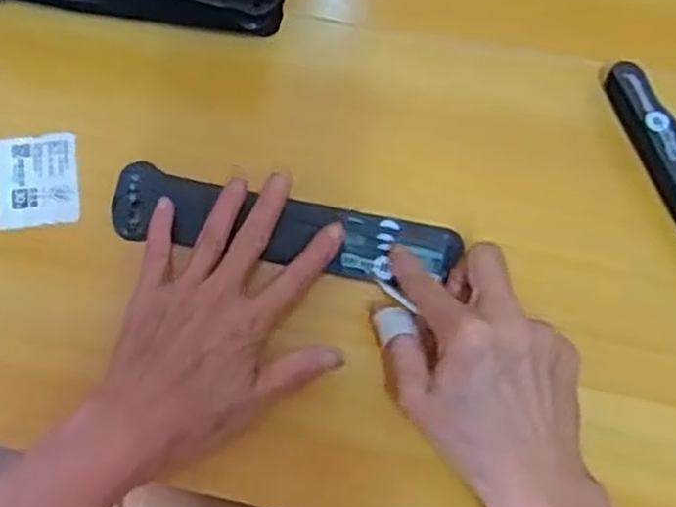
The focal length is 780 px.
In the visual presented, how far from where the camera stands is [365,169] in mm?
553

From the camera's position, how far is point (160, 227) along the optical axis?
0.429m

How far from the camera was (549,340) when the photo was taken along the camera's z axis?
1.313 feet

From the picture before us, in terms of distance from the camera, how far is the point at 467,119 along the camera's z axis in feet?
1.791

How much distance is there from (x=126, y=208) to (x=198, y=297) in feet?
0.257

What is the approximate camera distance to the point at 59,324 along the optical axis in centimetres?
44.4

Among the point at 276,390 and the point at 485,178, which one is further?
the point at 485,178

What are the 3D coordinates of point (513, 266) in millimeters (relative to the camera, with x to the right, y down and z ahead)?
(112, 8, 555)

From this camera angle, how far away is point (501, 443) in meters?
0.387

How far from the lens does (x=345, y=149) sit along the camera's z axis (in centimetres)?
55.0

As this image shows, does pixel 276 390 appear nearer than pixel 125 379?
No

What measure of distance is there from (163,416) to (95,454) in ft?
0.126

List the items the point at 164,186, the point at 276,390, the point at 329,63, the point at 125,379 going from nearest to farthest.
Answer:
the point at 125,379
the point at 276,390
the point at 164,186
the point at 329,63

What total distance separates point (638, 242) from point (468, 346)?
190mm

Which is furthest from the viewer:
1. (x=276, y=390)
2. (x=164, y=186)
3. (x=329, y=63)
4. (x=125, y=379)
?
(x=329, y=63)

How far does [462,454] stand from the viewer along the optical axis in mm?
391

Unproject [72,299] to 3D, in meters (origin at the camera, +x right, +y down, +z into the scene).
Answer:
(-0.161, 0.029, 0.454)

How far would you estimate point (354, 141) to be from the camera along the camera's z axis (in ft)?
1.804

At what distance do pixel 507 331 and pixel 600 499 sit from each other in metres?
0.081

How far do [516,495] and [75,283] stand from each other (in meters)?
0.264

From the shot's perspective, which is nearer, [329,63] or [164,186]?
[164,186]

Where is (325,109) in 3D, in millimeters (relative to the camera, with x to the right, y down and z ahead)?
(-11, -100, 542)

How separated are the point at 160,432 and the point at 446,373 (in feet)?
0.456
